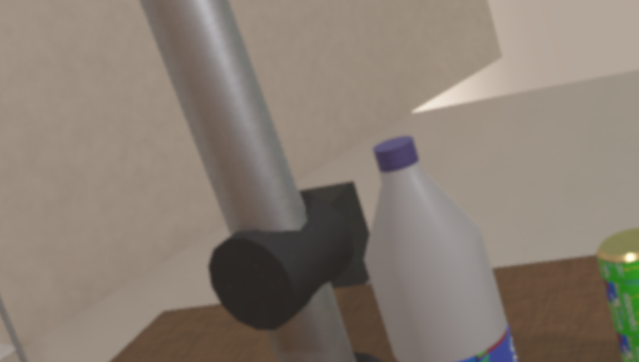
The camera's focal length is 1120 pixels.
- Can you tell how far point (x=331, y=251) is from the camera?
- approximately 105.6cm
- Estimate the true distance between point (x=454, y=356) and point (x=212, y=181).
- approximately 33.3cm
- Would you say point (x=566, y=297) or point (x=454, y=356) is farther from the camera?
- point (x=566, y=297)
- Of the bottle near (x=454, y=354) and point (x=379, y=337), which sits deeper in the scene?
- point (x=379, y=337)
